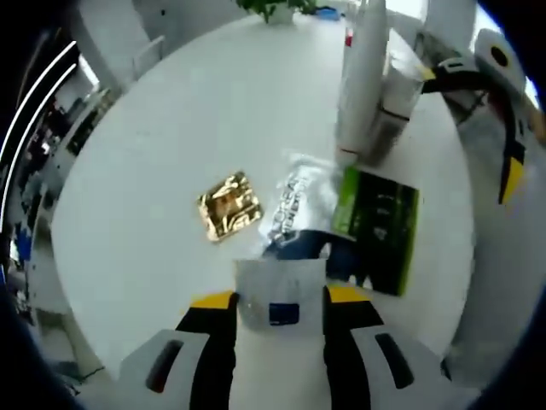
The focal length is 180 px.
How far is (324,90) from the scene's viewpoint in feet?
0.821

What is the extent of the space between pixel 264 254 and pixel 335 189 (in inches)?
3.74

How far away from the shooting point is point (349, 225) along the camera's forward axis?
0.162m

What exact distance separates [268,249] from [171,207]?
13.4cm

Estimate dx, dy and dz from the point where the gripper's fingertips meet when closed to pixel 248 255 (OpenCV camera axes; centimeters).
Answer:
(-2.4, -0.2, 4.2)

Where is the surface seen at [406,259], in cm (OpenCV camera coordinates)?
(12.9, 5.5, 14.1)

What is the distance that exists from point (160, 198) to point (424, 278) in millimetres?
331

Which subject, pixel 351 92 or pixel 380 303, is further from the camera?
pixel 380 303

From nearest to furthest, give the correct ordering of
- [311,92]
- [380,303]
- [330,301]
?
[330,301] → [380,303] → [311,92]

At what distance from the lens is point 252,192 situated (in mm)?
192

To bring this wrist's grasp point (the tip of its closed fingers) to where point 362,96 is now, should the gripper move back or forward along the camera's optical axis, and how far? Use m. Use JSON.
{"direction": "back", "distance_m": 0.025}

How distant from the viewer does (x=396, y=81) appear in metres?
0.088

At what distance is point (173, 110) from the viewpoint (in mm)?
294

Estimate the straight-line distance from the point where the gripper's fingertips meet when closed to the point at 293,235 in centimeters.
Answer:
5.1

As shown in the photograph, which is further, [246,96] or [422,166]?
[246,96]

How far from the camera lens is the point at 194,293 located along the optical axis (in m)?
0.158

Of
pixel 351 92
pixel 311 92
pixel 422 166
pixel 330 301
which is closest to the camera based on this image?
pixel 330 301

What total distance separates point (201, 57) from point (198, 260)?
64.4cm

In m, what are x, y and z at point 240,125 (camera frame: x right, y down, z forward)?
(-0.053, -0.111, 0.237)

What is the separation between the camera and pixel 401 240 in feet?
0.489

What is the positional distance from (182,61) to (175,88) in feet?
0.918

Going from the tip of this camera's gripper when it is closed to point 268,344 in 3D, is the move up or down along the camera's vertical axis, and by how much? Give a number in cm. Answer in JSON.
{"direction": "down", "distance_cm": 7.9}

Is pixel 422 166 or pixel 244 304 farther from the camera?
pixel 422 166

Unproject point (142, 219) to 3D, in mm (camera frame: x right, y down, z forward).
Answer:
(-186, 21, 201)

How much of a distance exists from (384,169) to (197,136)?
0.261m

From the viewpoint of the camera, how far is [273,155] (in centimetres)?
20.8

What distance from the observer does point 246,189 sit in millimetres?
194
